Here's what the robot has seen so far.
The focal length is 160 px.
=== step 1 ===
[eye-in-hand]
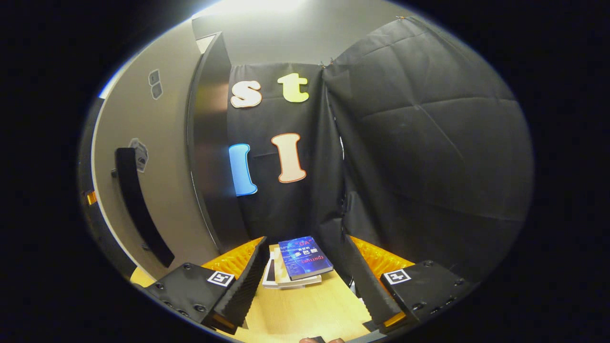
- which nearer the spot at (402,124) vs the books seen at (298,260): The spot at (402,124).
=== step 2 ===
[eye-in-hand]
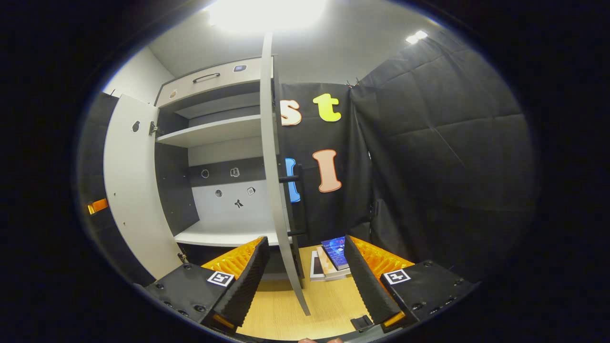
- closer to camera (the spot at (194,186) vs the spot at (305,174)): The spot at (194,186).
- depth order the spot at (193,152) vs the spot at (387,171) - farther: The spot at (387,171).
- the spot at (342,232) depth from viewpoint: 42.4 inches.
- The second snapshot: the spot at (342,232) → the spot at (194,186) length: 41.2 inches.
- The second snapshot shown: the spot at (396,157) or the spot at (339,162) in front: The spot at (396,157).
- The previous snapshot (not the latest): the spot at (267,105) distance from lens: 32.1 inches.
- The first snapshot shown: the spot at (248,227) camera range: 32.2 inches.
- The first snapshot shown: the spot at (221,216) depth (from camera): 14.4 inches.
